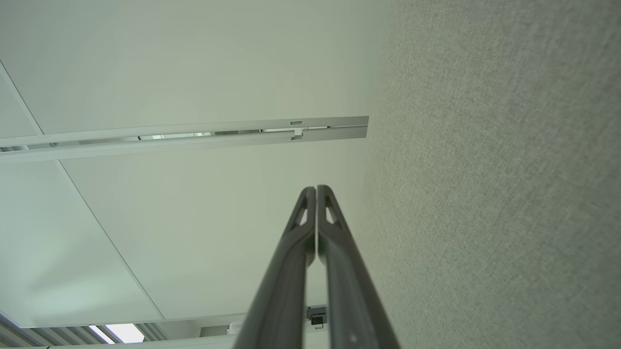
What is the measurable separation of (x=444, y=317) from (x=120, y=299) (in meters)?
1.540

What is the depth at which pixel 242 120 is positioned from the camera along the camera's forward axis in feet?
2.397

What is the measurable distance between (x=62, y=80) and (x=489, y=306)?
989 mm

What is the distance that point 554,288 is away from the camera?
0.118 meters

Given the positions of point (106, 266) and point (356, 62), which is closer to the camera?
point (356, 62)

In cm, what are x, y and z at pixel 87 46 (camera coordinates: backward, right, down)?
(-59.4, -57.2, -33.0)

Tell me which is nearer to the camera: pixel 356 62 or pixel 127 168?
pixel 356 62

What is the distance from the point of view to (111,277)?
42.93 inches

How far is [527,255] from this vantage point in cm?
13.2

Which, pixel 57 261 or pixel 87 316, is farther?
pixel 87 316

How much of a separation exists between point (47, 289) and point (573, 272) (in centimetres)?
174.8

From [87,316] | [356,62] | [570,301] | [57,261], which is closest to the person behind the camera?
[570,301]

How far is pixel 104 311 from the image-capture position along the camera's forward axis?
48.88 inches

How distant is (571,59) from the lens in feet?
0.338

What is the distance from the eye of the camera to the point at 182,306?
1.234 meters

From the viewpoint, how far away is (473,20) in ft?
0.518

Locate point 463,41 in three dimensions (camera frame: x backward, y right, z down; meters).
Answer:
(-0.168, 0.108, -0.094)

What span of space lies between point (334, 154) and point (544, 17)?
706 mm

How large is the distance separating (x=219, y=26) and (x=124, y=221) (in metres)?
0.802

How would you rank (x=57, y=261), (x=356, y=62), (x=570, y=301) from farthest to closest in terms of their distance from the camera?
(x=57, y=261)
(x=356, y=62)
(x=570, y=301)

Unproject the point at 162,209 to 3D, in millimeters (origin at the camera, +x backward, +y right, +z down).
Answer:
(-897, -549, 130)

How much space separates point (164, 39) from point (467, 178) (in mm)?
730

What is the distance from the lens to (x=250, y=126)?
745mm
